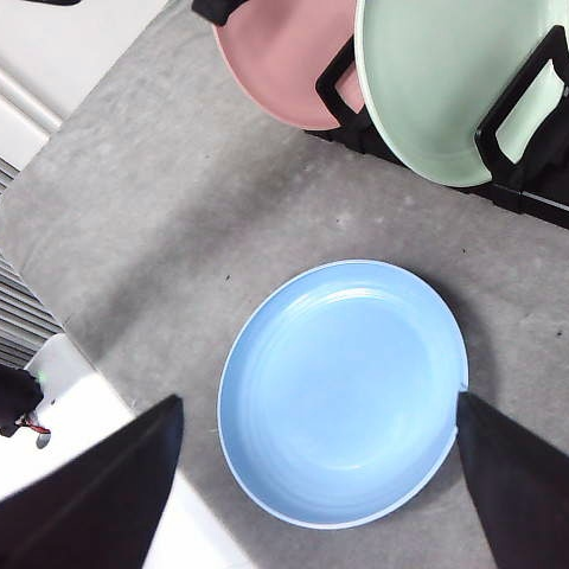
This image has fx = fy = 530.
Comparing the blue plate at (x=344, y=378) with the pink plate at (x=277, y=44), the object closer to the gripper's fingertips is the blue plate.
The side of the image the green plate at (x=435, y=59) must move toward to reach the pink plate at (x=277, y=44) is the left.
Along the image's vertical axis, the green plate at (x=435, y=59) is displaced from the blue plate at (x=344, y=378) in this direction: up.
